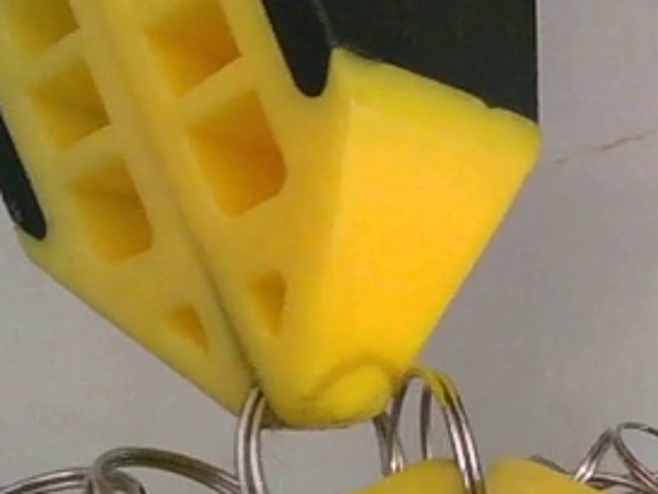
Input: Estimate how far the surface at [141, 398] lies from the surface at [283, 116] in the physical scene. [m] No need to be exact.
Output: 0.22m.
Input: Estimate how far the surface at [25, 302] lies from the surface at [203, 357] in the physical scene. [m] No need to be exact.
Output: 0.23m.
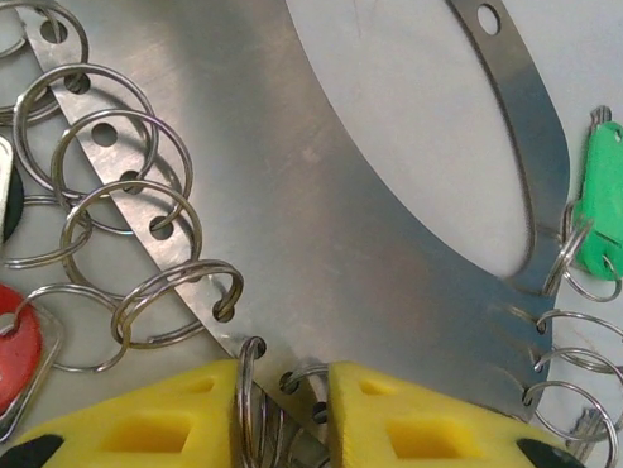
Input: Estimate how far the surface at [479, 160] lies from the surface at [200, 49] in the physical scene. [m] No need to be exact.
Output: 0.08m.
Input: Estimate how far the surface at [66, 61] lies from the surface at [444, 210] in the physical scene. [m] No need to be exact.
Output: 0.09m.
